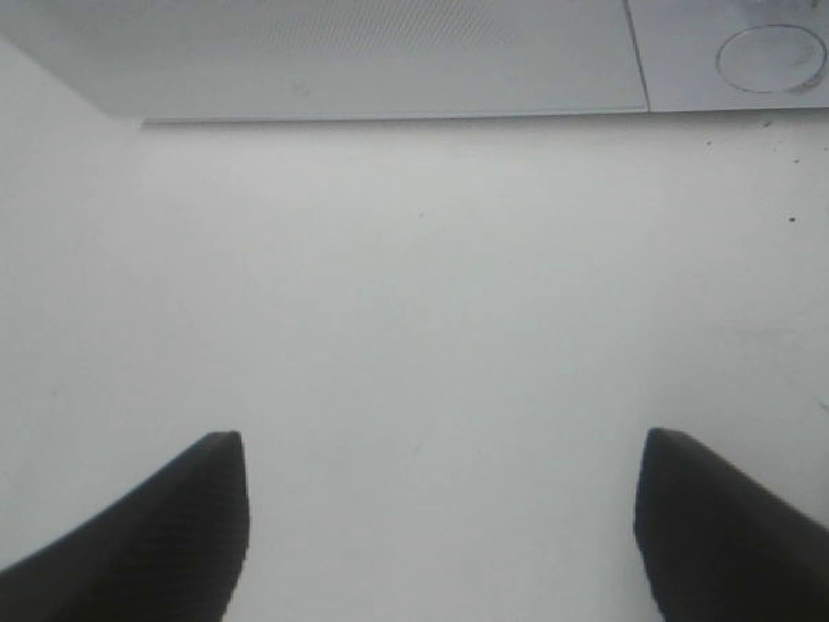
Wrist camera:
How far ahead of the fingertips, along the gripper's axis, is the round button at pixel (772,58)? 6.5 inches
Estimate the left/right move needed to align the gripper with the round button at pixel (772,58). 5.0 inches right
